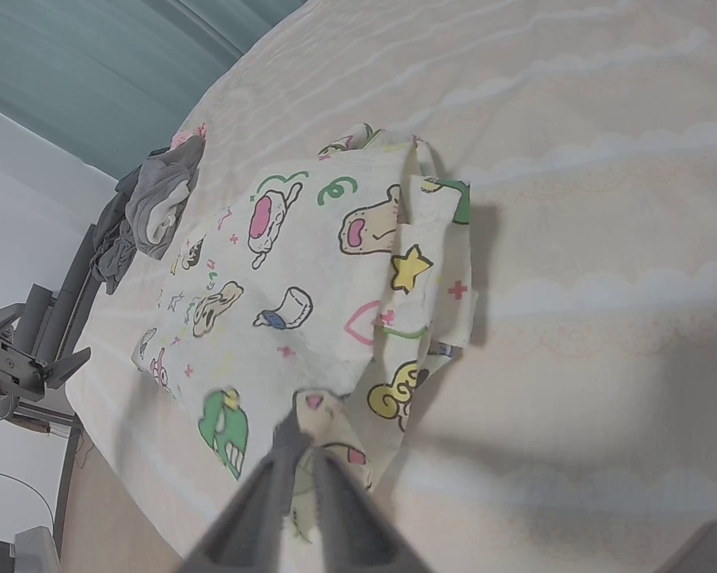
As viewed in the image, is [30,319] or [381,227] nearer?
[381,227]

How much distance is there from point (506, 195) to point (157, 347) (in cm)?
26.3

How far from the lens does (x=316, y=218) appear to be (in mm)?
150

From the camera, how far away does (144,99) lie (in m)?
1.321

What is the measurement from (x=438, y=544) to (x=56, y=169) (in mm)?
2864

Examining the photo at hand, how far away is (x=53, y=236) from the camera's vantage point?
1479 mm

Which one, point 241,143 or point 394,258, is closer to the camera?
point 394,258

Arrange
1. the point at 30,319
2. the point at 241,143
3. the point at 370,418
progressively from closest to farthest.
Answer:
the point at 370,418 → the point at 241,143 → the point at 30,319

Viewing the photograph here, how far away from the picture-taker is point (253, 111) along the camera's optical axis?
48.1 centimetres

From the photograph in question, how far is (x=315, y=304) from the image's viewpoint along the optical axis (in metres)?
0.140

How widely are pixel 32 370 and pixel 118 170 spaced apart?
8.031ft

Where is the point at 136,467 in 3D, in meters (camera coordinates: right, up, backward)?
(-0.230, -0.198, -0.228)

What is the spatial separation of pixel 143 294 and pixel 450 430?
0.517 metres

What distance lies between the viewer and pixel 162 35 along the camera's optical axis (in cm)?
101.5

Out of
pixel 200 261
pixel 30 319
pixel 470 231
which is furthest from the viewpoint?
pixel 30 319

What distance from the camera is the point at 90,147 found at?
1.541 m

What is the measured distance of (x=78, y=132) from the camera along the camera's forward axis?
1.391 m

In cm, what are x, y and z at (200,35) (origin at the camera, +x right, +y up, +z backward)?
(-70.4, 126.4, -106.6)

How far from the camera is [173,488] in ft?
0.614

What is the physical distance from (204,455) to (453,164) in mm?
269

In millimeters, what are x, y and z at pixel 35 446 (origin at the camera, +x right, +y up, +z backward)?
(-2229, -1159, -1134)

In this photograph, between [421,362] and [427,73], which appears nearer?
[421,362]

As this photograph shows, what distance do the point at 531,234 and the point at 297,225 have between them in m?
0.118
